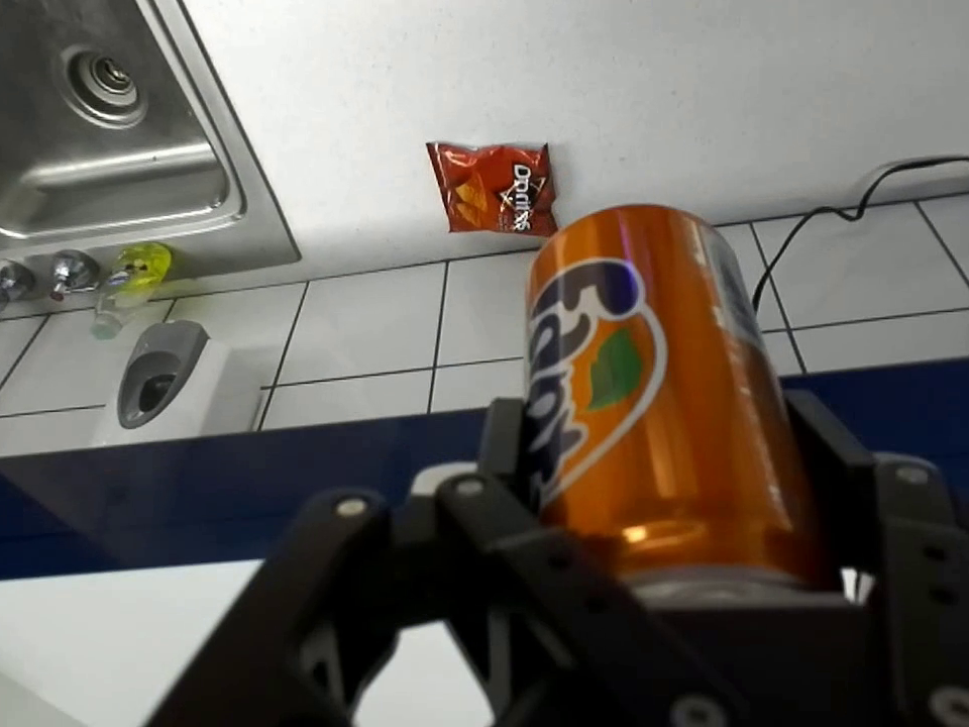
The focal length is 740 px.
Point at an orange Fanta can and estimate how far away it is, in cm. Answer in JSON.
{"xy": [659, 404], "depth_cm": 13.4}
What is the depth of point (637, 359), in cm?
14.1
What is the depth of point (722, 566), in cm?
11.5
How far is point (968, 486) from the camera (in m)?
0.288
